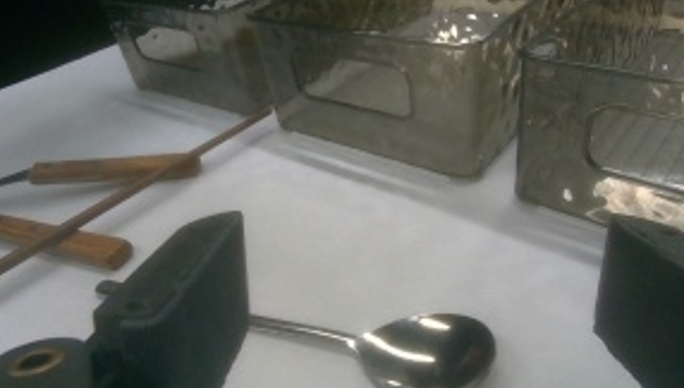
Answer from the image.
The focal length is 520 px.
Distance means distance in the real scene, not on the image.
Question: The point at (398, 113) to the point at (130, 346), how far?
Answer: about 23.8 centimetres

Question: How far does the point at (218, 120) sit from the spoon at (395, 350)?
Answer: about 25.7 centimetres

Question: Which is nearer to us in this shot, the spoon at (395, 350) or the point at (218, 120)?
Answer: the spoon at (395, 350)

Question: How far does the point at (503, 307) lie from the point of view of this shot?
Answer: about 20.6 centimetres

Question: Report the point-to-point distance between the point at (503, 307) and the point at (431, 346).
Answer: about 4.6 centimetres

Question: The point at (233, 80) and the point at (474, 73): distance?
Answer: about 18.7 centimetres

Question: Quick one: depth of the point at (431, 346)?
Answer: about 17.6 centimetres

